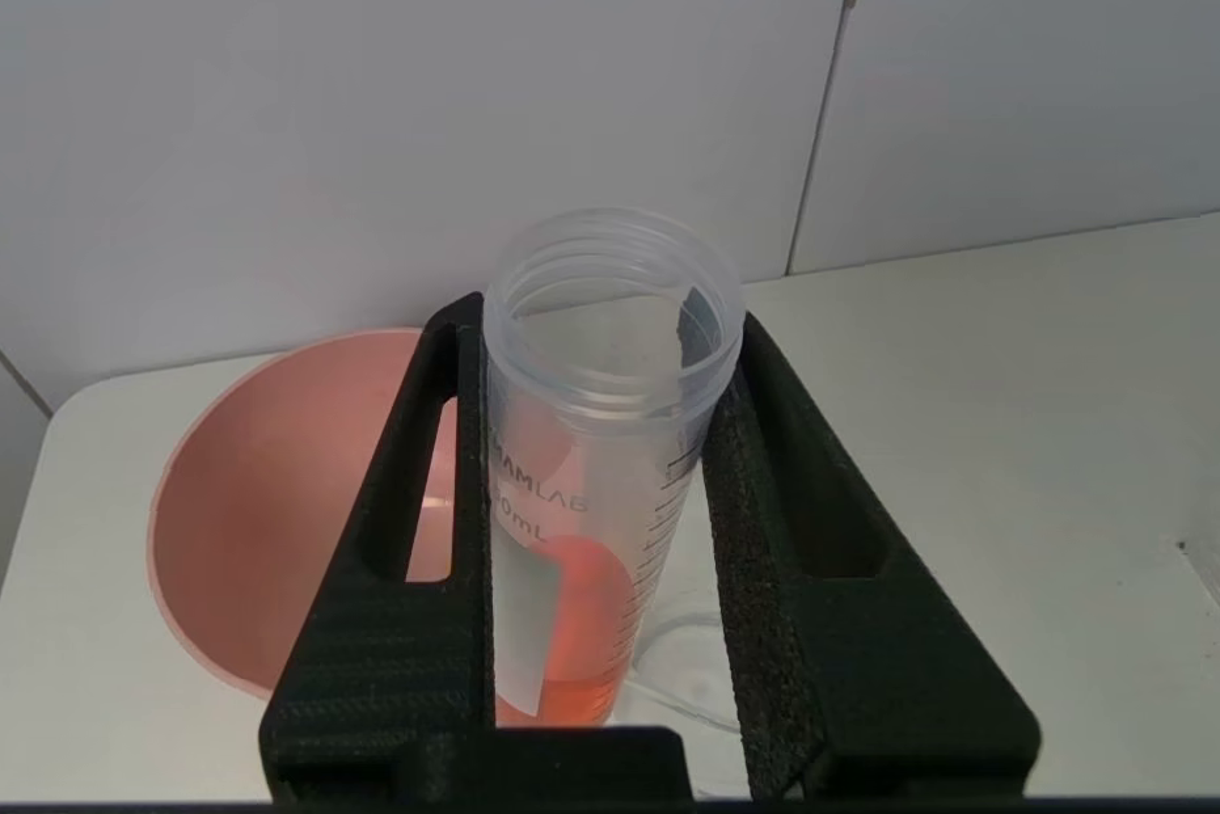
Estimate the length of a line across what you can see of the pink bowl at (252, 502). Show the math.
True size: about 12.7 cm
Edges: (190, 651), (319, 343)
Apparent size = sqrt((319 - 190)^2 + (651 - 343)^2) = 334 px
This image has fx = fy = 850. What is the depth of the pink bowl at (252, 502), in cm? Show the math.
Distance from the camera = focal length * true size / apparent size = 850 * 12.7 / 334 = 32.3 cm
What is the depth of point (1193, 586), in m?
0.329
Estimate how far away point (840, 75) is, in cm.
36.2
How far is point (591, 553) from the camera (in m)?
0.122
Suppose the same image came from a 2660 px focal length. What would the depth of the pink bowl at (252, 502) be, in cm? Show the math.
Distance from the camera = focal length * true size / apparent size = 2660 * 12.7 / 334 = 101.1 cm
